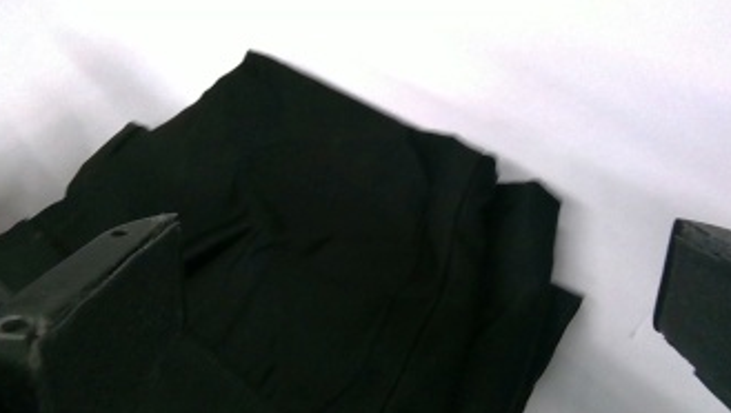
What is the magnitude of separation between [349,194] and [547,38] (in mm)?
101

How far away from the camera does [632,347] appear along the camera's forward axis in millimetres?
138

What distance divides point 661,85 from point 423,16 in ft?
0.34

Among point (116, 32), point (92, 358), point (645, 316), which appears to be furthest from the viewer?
point (116, 32)

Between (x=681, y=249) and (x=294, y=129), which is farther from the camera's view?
(x=294, y=129)

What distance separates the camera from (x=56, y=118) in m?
0.28

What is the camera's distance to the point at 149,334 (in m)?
0.07

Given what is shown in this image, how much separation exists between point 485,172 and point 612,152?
43mm

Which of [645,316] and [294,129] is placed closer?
[645,316]

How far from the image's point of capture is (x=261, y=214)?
0.20 metres

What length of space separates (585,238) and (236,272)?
0.13 m

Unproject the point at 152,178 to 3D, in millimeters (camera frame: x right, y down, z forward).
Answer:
(-97, -13, 219)

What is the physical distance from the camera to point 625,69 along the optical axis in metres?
0.17

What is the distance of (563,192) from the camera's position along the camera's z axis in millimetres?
164

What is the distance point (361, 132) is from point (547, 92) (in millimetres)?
74

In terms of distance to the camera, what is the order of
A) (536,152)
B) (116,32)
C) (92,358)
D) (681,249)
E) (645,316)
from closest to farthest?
(92,358)
(681,249)
(645,316)
(536,152)
(116,32)

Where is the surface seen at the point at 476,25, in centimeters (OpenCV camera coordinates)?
(4.8, -7.8, 20.6)

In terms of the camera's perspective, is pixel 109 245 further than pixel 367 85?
No

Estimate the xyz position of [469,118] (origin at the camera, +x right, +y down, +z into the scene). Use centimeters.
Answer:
(4.1, -3.4, 18.8)

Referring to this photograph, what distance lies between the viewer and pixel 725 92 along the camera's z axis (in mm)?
158

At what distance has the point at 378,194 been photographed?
18.6cm

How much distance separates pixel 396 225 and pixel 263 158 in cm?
7.1

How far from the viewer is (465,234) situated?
16.6 centimetres
